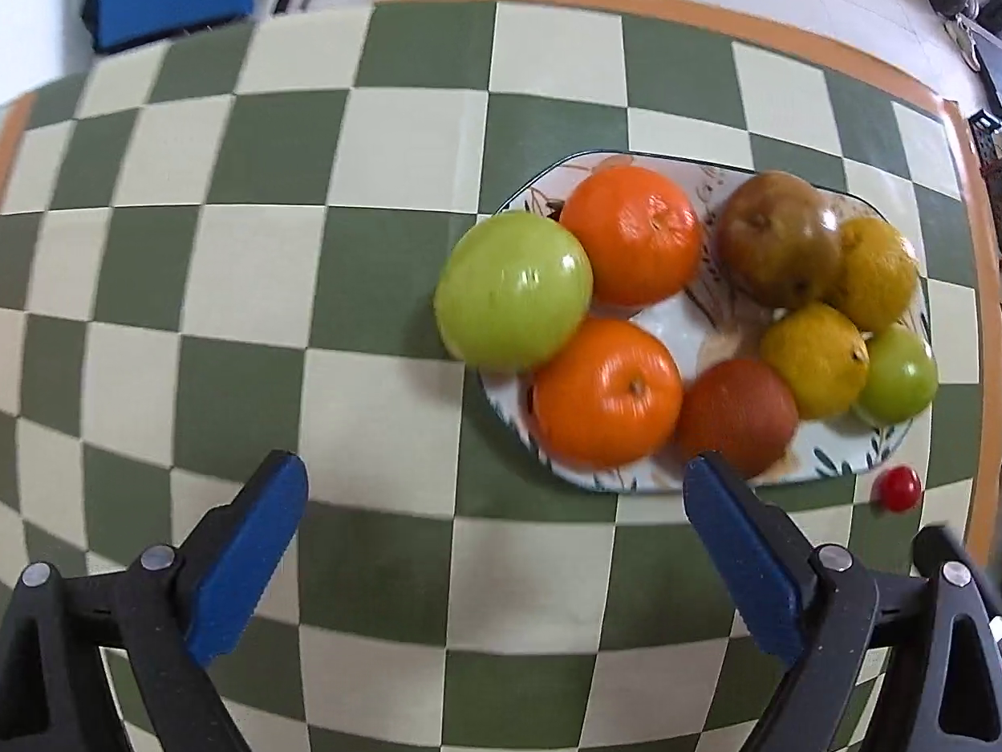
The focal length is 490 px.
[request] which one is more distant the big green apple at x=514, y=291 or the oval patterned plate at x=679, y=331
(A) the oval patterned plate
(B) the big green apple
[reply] (A) the oval patterned plate
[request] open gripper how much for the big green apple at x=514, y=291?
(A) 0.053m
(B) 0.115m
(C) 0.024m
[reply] (A) 0.053m
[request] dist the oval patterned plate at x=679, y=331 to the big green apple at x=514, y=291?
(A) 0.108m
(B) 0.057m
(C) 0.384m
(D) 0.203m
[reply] (A) 0.108m
